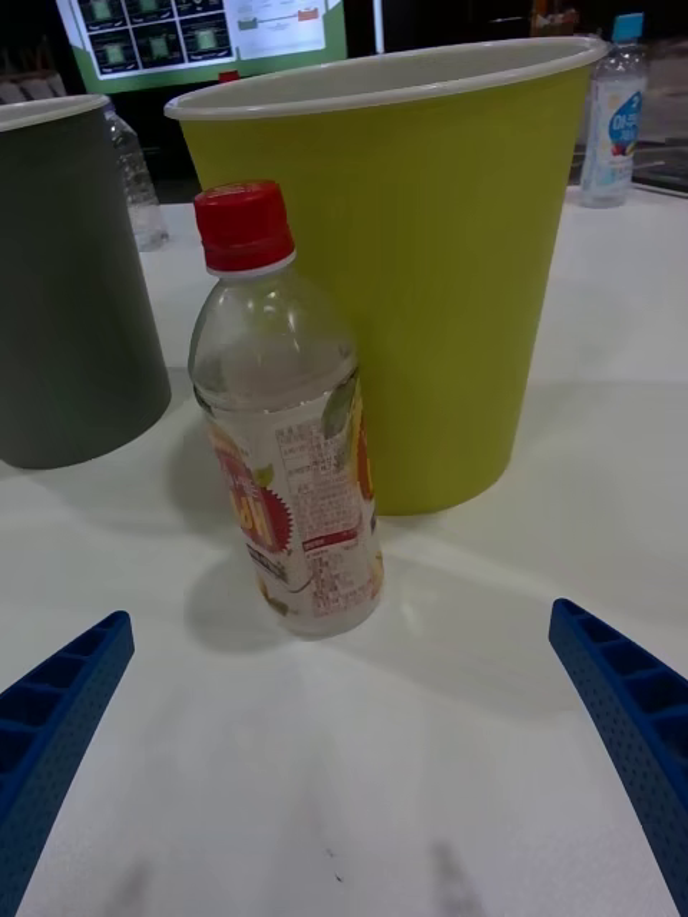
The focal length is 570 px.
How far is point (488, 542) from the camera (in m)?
0.328
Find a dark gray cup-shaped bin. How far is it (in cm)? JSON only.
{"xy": [65, 285], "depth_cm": 36.8}
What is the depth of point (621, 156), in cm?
73.0
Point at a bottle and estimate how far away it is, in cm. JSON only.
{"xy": [287, 431], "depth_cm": 21.2}
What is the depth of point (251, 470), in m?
0.224
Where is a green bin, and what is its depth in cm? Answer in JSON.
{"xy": [414, 260], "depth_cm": 23.8}
